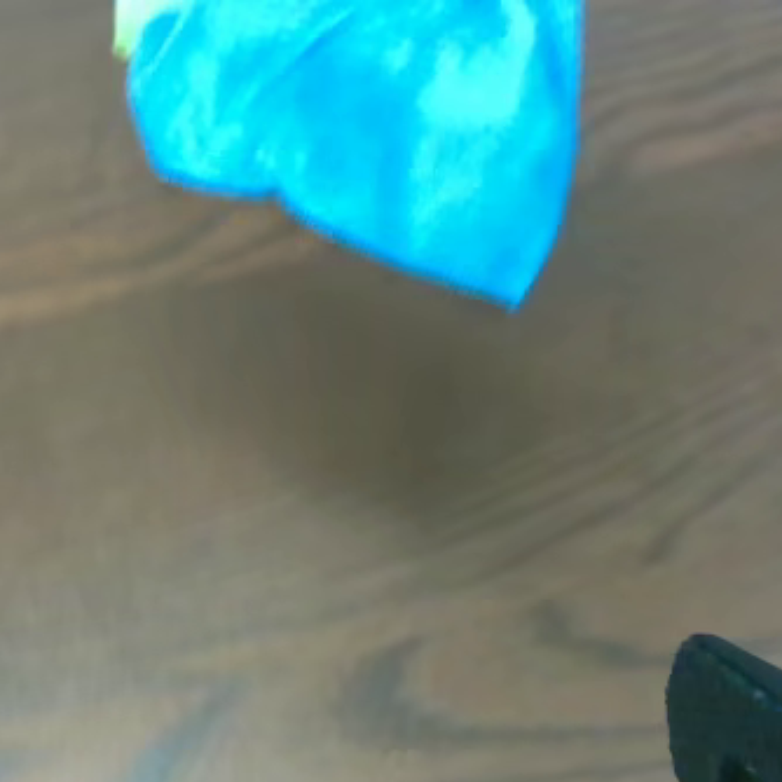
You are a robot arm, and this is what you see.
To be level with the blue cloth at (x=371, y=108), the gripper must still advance 32.4 cm.
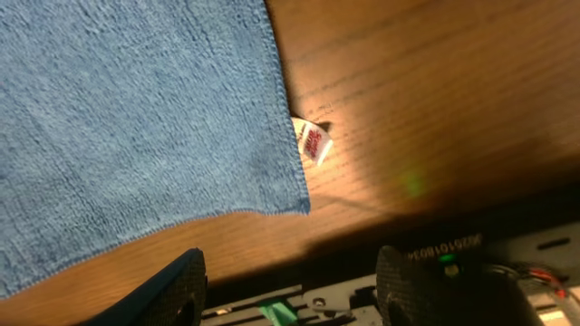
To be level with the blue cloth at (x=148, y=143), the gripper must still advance 8.5 cm.
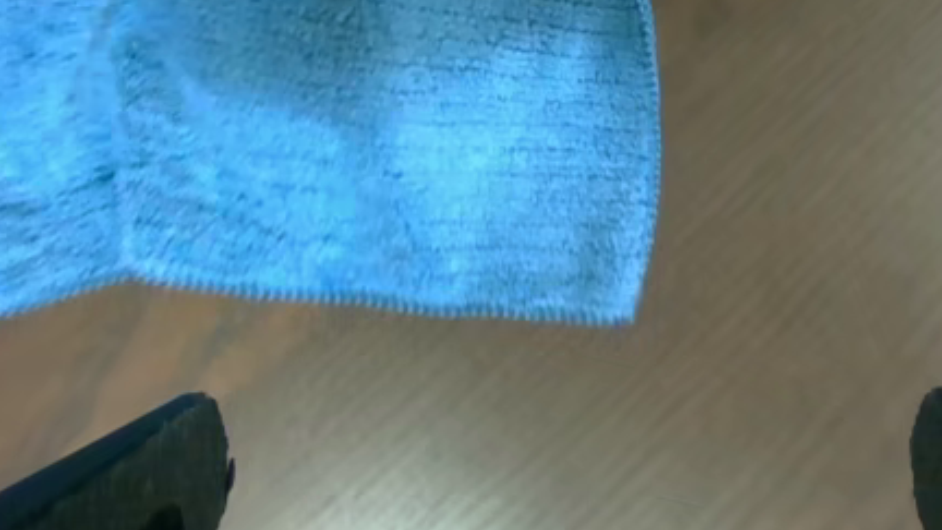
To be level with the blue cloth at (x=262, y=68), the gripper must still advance 10.9 cm.
